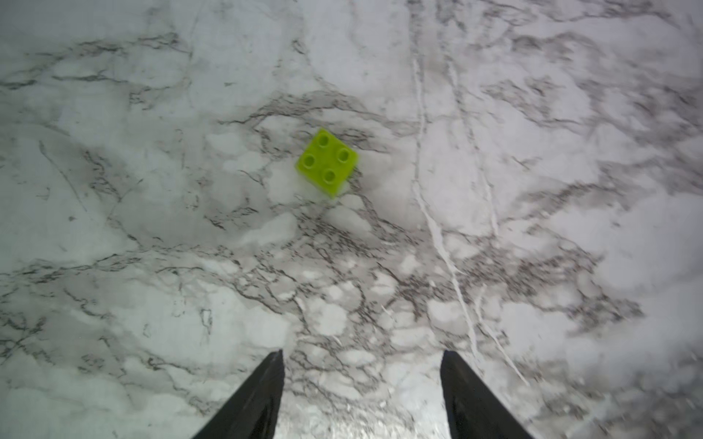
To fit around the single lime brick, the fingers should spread 3.3 centimetres.
